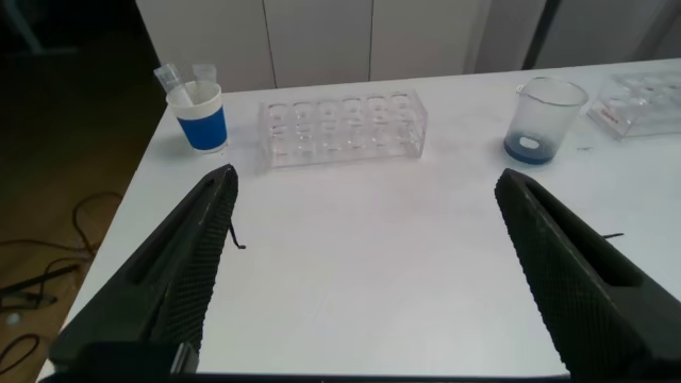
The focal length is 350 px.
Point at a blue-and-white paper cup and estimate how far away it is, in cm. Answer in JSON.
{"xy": [202, 116], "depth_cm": 49.4}
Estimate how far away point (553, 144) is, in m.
0.481
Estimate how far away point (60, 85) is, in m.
2.379
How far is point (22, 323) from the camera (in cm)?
113.9
